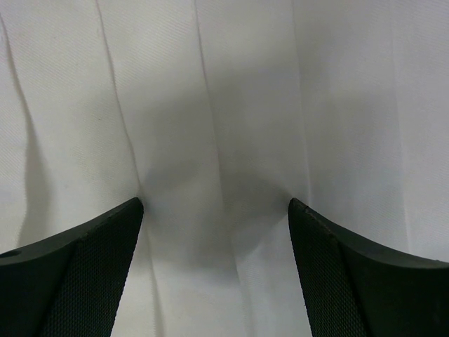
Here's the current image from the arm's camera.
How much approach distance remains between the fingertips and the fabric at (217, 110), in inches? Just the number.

1

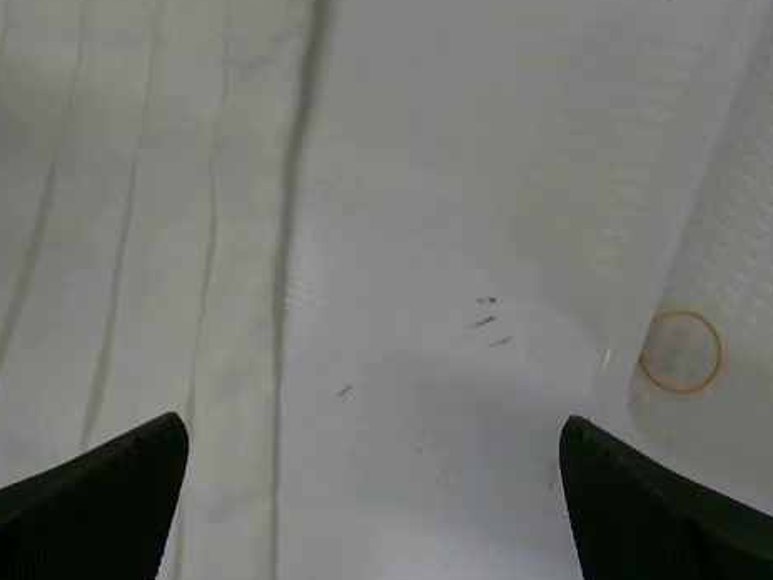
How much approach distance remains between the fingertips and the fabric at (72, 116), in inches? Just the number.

8

